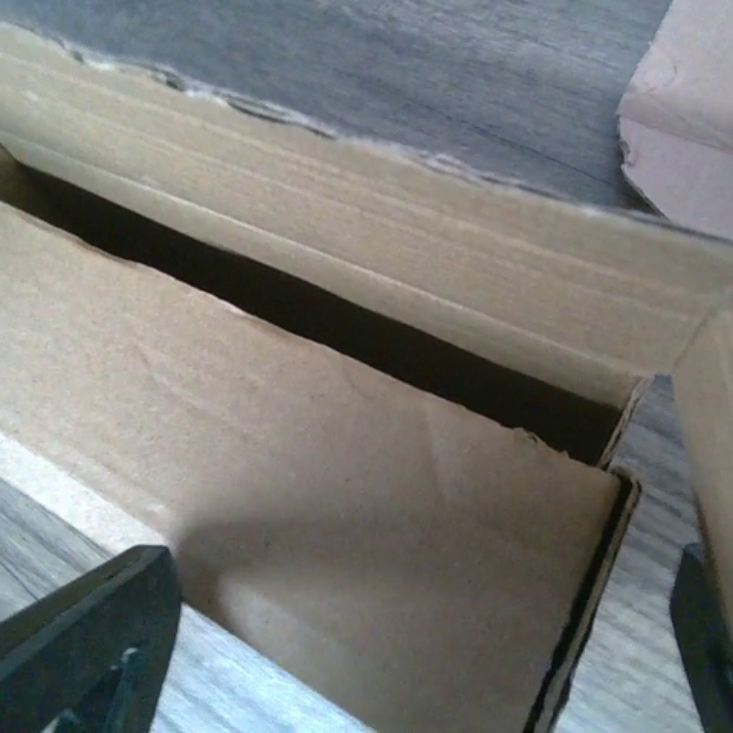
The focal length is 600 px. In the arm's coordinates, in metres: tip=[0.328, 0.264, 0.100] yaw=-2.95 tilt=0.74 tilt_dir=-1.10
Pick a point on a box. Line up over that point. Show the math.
Box: at (440, 548)
Going straight down, the gripper lands at: (425, 581)
Gap right in the picture: about 0.003 m
Gap up in the picture: about 0.006 m
Picture right, in the arm's axes = (cos(yaw), sin(yaw)) = (cos(-2.95), sin(-2.95)) = (-0.982, -0.190)
Picture up, in the arm's axes = (-sin(yaw), cos(yaw)) = (0.190, -0.982)
Move = gap right * picture right + gap up * picture up = 0.003 * (-0.982, -0.190) + 0.006 * (0.190, -0.982) = (-0.002, -0.006) m
Goal = tip + move = (0.328, 0.264) + (-0.002, -0.006) = (0.326, 0.258) m
Distance to move = sqrt((-0.002)^2 + (-0.006)^2) = 0.006 m
Lined up already (within 0.02 m)? 0.006 < 0.02, so yes
